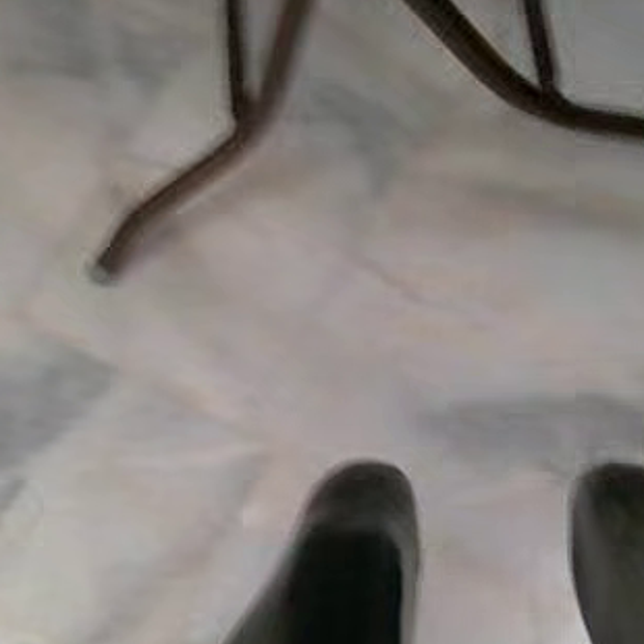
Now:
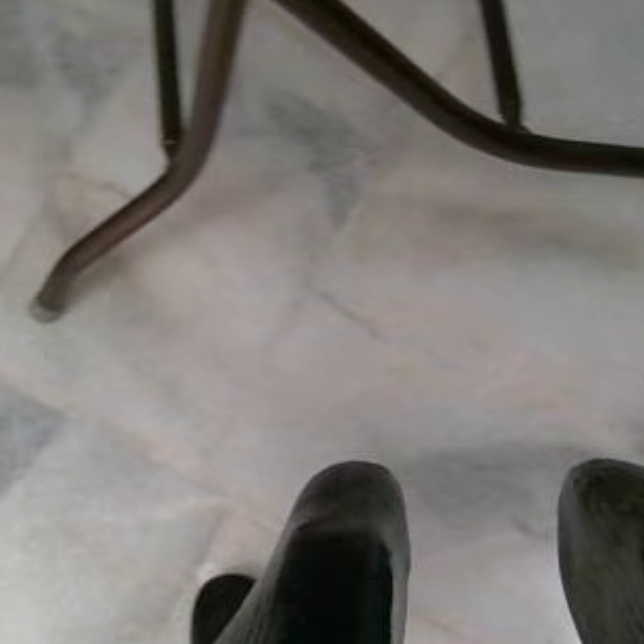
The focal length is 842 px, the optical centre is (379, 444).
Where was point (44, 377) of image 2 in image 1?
[98, 334]
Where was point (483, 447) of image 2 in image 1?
[512, 398]
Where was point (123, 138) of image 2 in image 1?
[179, 123]
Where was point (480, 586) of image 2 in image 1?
[510, 525]
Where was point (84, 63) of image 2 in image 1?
[144, 58]
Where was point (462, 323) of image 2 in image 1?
[494, 286]
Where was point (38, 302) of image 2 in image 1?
[96, 264]
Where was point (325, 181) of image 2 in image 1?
[367, 161]
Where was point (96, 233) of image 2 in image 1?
[161, 190]
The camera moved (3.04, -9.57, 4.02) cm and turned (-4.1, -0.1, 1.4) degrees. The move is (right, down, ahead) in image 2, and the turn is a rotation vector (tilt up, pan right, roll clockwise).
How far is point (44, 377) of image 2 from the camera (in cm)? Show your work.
Match in image 1: (98, 334)
Lens distortion: small
Without the rotation = (98, 334) rotated by (4.1, 0.1, -1.4) degrees = (93, 279)
Parallax in y = 279 - 377 = -98 px
Pixels from centre = 279 - 444 = -165 px
Depth = (focal length × move down - pixels from centre × move ahead) / parallax = (842 × (-9.57) - (-165) × 4.02) / (-98) = (-8057.94 - (-663.3)) / (-98) = -7394.64 / (-98) = 75.5 cm
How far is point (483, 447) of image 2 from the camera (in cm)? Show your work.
Match in image 1: (512, 398)
Lens distortion: small
Without the rotation = (512, 398) rotated by (4.1, 0.1, -1.4) degrees = (512, 334)
Parallax in y = 334 - 447 = -113 px
Pixels from centre = 334 - 444 = -110 px
Depth = (focal length × move down - pixels from centre × move ahead) / parallax = (842 × (-9.57) - (-110) × 4.02) / (-113) = (-8057.94 - (-442.2)) / (-113) = -7615.74 / (-113) = 67.4 cm
